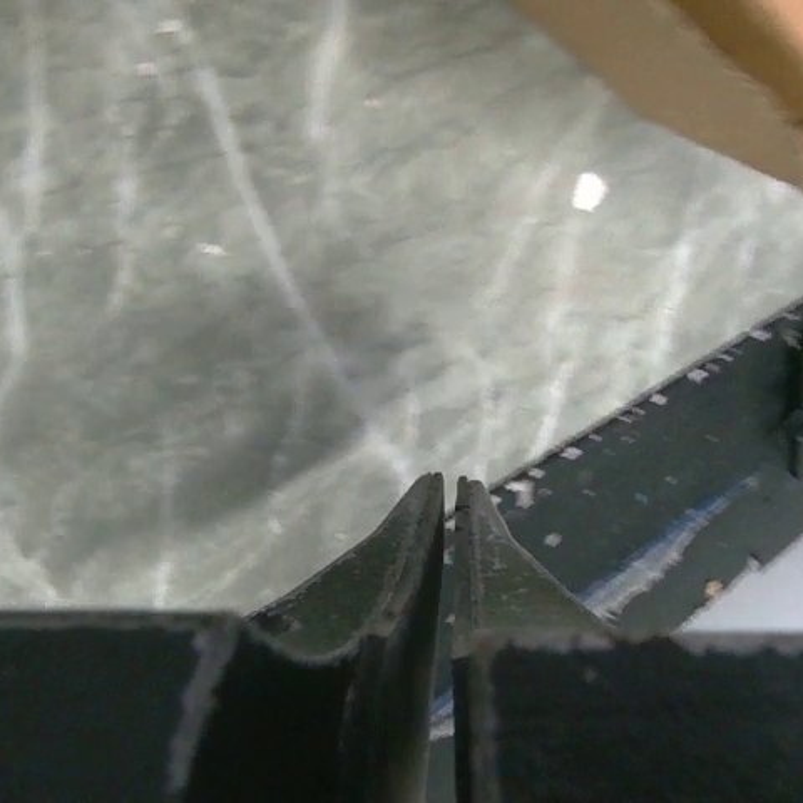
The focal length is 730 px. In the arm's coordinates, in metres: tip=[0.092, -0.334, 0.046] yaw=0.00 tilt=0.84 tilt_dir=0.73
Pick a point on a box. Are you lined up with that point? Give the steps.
Box: at (755, 74)
Where the gripper would land, going straight down: (359, 434)
Error right in the image ~ 0.062 m
Error up in the image ~ 0.081 m
Image right, in the arm's axes = (cos(yaw), sin(yaw)) = (cos(0.00), sin(0.00)) = (1.000, 0.000)
Image up, in the arm's axes = (-sin(yaw), cos(yaw)) = (0.000, 1.000)
Move = error right * image right + error up * image up = 0.062 * (1.000, 0.000) + 0.081 * (0.000, 1.000) = (0.062, 0.081) m
Goal = tip + move = (0.092, -0.334) + (0.062, 0.081) = (0.154, -0.253) m
Length of the move = sqrt(0.062**2 + 0.081**2) = 0.102 m
Lined up (within 0.02 m)? 0.102 >= 0.02, so no
